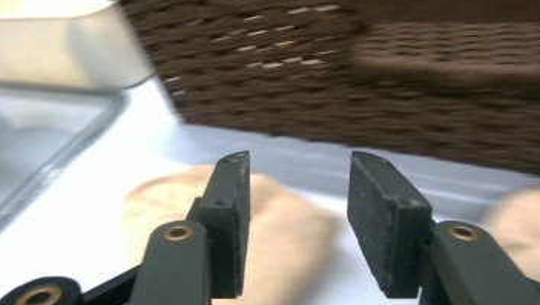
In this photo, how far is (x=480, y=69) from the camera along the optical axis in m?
0.143

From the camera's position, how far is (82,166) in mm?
250

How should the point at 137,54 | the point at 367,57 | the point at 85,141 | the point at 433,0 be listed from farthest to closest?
the point at 137,54 > the point at 85,141 > the point at 367,57 > the point at 433,0

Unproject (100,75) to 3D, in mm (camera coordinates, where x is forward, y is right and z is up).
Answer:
(319, -161, 73)

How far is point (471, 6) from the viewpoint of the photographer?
125mm

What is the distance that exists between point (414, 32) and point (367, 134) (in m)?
0.110

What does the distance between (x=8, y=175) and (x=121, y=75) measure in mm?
123

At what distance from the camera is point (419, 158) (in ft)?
0.637

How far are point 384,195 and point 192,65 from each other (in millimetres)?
175

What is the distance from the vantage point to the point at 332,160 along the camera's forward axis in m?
0.207

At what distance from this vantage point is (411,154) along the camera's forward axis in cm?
19.6

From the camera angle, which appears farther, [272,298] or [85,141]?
[85,141]

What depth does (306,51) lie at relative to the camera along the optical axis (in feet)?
0.570

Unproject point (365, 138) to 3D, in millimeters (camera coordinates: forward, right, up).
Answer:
(202, 58, 8)

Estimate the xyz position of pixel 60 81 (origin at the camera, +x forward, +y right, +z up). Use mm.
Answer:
(350, -219, 74)

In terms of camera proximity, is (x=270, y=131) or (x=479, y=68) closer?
(x=479, y=68)

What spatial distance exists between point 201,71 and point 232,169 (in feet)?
0.477

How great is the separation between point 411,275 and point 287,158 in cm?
14.4

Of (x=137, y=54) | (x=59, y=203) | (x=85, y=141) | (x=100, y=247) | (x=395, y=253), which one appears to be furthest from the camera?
(x=137, y=54)

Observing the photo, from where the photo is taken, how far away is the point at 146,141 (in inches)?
10.15

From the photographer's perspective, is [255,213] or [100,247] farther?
[100,247]

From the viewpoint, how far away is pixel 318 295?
14.9cm

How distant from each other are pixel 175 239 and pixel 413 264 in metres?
0.052
